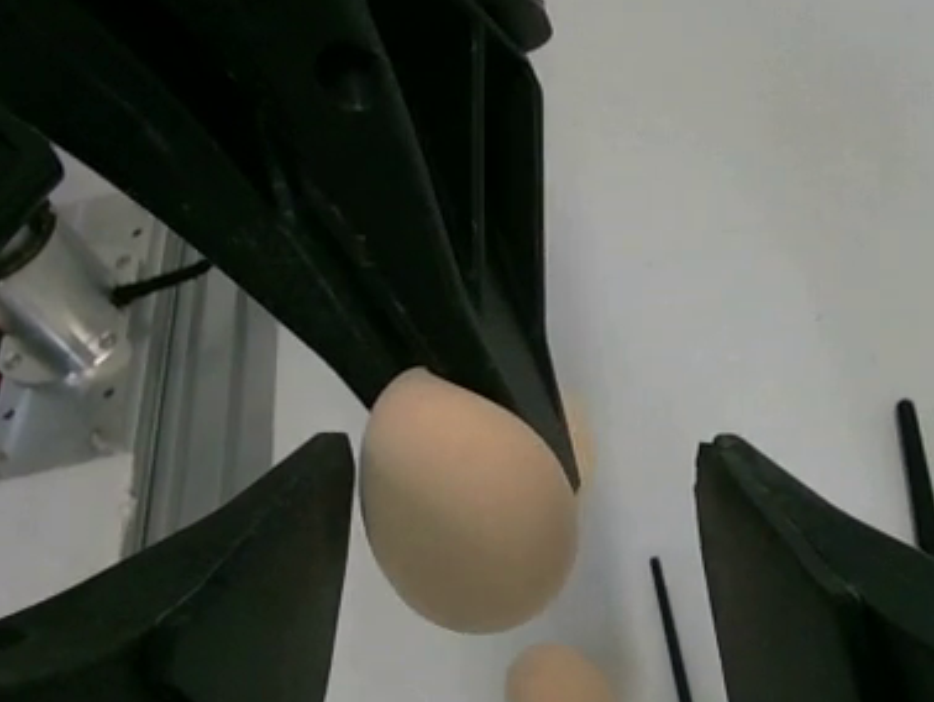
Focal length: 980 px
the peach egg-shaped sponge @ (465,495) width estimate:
3.4 centimeters
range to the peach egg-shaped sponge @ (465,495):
13.5 centimeters
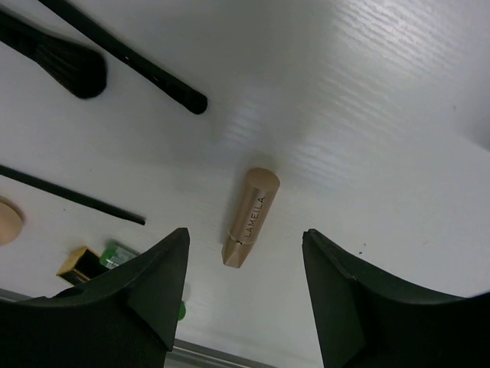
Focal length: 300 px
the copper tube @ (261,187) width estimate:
1.8 centimeters
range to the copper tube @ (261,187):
17.2 centimeters
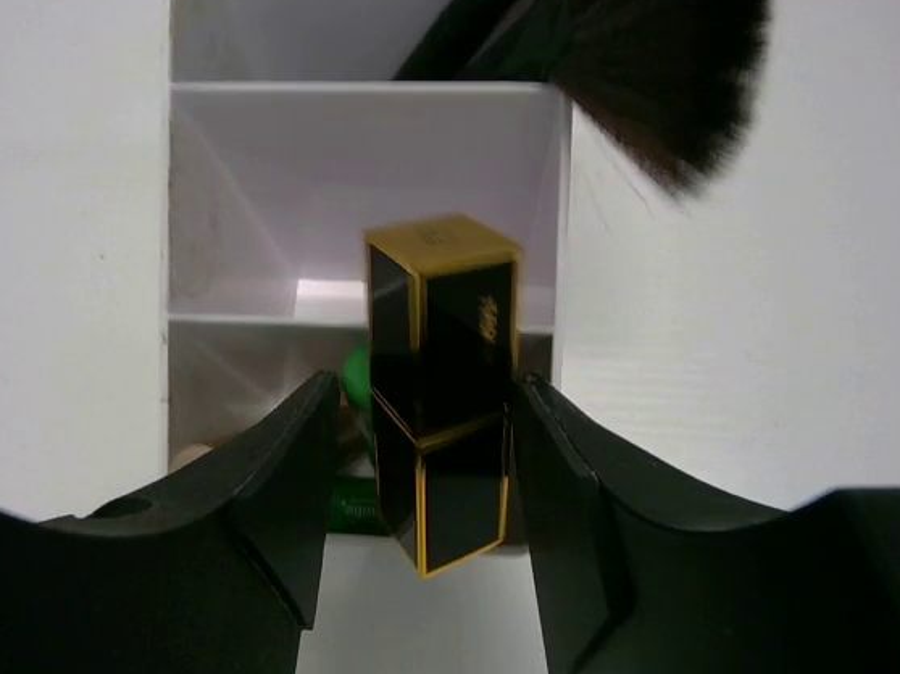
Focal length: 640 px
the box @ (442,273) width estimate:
2.8 centimeters
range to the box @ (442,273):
11.4 centimeters
